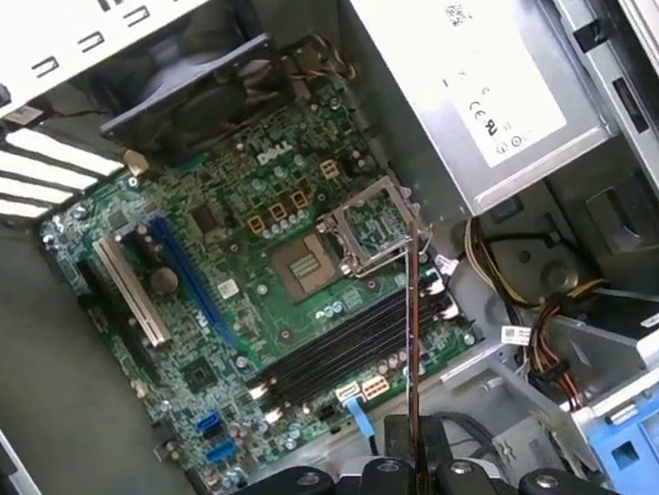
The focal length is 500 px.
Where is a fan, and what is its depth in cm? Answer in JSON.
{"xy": [195, 82], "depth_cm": 22.9}
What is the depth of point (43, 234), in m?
0.363
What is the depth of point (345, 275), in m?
0.373
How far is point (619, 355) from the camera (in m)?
0.264
